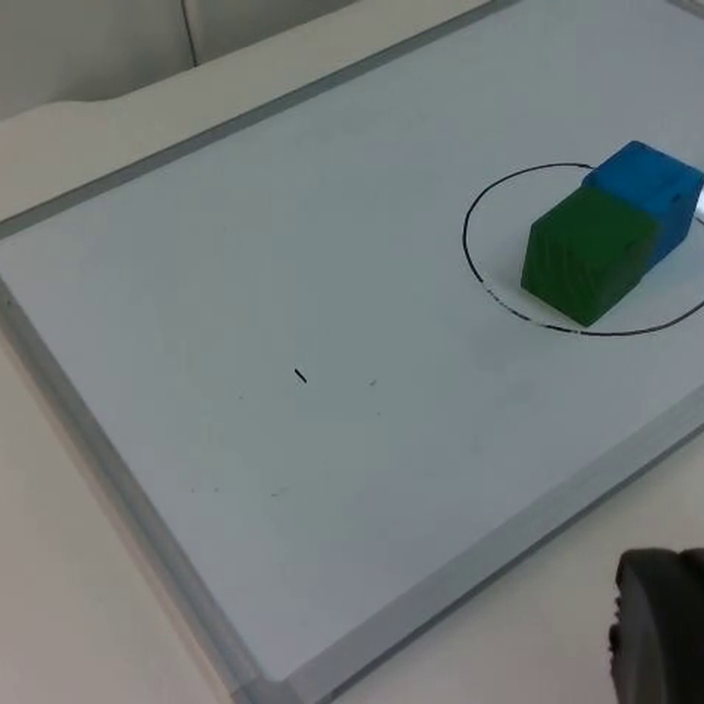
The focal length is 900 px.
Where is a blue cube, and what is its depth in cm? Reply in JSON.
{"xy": [649, 179], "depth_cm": 51.2}
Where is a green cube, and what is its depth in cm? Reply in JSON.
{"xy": [590, 248], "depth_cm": 48.2}
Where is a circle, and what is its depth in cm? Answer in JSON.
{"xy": [688, 279], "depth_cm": 53.2}
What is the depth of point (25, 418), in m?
0.500
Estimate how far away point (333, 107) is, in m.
0.674
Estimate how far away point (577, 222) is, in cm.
49.5
